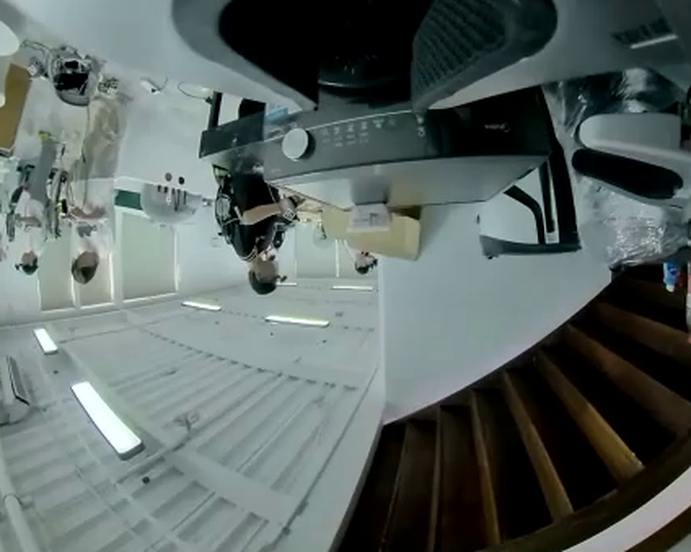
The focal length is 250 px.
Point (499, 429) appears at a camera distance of 1.2m.
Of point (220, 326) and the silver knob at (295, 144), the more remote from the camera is point (220, 326).
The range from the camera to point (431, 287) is 1.8m.
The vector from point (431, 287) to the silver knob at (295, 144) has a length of 1.6m.
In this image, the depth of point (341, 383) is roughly 2.8m.
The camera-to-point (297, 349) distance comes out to 3.7m.
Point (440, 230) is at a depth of 1.7m.
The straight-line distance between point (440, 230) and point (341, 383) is 2.1m.
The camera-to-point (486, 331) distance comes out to 1.6m.
